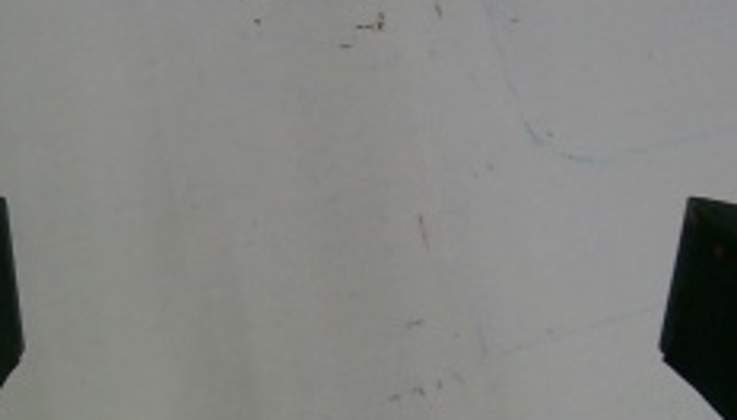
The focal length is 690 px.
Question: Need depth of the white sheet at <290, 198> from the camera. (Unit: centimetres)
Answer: ~29.4 centimetres.

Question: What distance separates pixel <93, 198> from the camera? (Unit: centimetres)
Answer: ~26.9 centimetres.

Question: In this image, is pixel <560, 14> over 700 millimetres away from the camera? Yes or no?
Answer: No.

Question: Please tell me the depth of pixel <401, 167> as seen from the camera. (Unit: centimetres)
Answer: ~31.2 centimetres.

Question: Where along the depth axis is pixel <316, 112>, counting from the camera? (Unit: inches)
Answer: ~12.0 inches.

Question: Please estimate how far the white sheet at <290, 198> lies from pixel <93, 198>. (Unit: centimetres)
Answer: ~8.2 centimetres.

